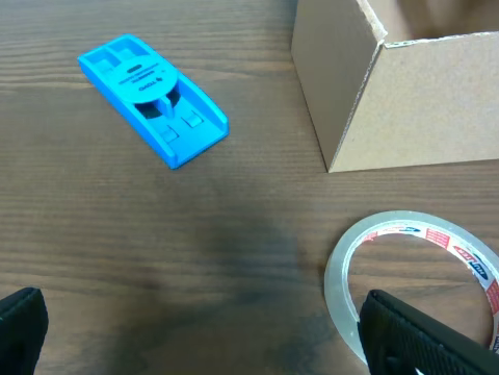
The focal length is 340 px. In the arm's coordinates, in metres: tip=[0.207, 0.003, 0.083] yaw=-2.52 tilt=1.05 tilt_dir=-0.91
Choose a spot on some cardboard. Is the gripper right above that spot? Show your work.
Cardboard: pixel (413, 66)
Going straight down, the gripper lands at: (210, 355)
Gap right in the picture ≈ 0.100 m
Gap up in the picture ≈ 0.108 m
Picture right, in the arm's axes = (cos(yaw), sin(yaw)) = (cos(-2.52), sin(-2.52)) = (-0.813, -0.582)
Picture up, in the arm's axes = (-sin(yaw), cos(yaw)) = (0.582, -0.813)
Move = gap right × picture right + gap up × picture up = 0.100 × (-0.813, -0.582) + 0.108 × (0.582, -0.813) = (-0.018, -0.146) m
New position = tip + move = (0.207, 0.003) + (-0.018, -0.146) = (0.189, -0.143) m
Distance to move = √((-0.018)² + (-0.146)²) = 0.147 m
Lined up (within 0.02 m)? 0.147 ≥ 0.02, so no
